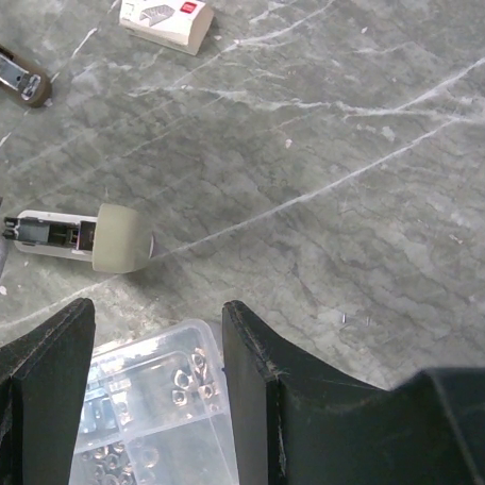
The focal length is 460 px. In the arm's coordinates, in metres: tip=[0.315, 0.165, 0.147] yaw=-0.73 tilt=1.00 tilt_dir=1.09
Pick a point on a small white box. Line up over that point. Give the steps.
Small white box: at (171, 21)
Where the gripper would land: (249, 302)
Error right in the picture ≈ -0.040 m
Error up in the picture ≈ 0.171 m
Picture right, in the arm's axes = (cos(yaw), sin(yaw)) = (cos(-0.73), sin(-0.73)) = (0.745, -0.667)
Picture up, in the arm's axes = (-sin(yaw), cos(yaw)) = (0.667, 0.745)
Move = error right * picture right + error up * picture up = -0.040 * (0.745, -0.667) + 0.171 * (0.667, 0.745) = (0.084, 0.154) m
Target = tip + move = (0.315, 0.165) + (0.084, 0.154) = (0.399, 0.319) m
Length of the move = sqrt(0.084^2 + 0.154^2) = 0.175 m
Lined up to begin with (within 0.02 m)? 0.175 >= 0.02, so no
